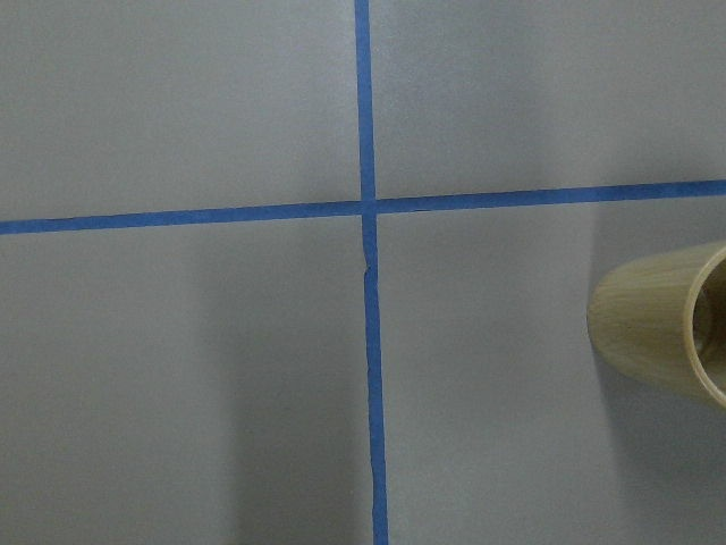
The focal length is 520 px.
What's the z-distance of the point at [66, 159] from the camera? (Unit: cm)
Roughly 39.0 centimetres.
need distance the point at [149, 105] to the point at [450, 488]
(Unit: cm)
Roughly 34.8 centimetres.
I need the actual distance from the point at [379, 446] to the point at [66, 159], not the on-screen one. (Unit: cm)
Roughly 31.1 centimetres.
